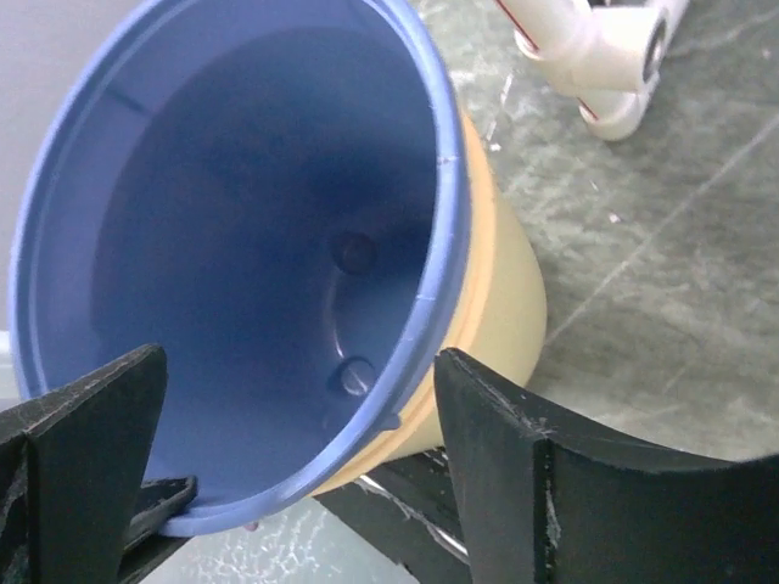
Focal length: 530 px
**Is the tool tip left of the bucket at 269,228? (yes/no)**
no

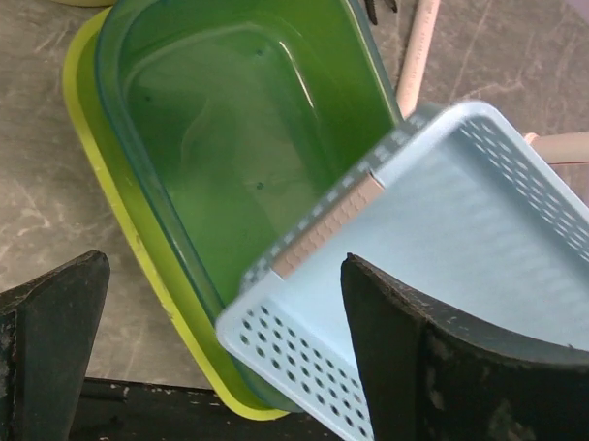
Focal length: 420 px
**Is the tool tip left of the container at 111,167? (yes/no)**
no

